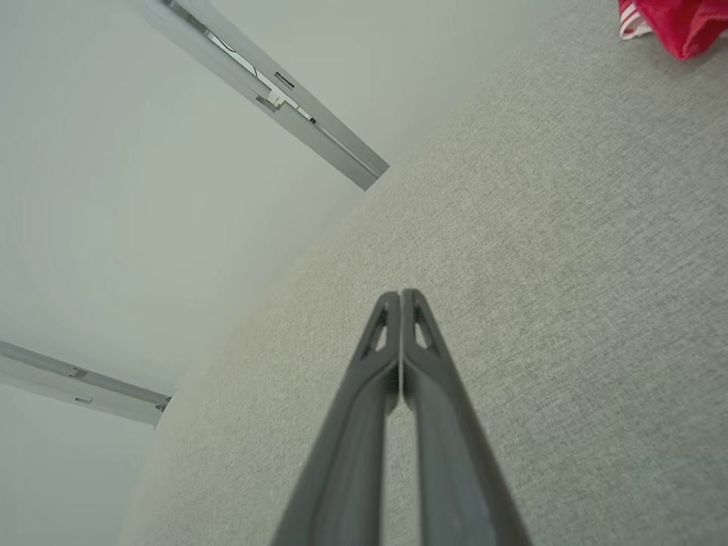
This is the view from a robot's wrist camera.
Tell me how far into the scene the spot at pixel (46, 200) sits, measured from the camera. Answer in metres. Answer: About 0.767 m.
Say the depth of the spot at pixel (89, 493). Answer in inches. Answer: About 36.8 in.
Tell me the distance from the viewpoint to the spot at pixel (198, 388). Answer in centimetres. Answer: About 53.7 cm.
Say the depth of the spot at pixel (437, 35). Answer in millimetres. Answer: About 587 mm.
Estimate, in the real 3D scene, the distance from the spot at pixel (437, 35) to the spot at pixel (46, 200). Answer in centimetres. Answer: About 81.1 cm.
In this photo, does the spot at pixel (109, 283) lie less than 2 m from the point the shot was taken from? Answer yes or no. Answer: Yes.
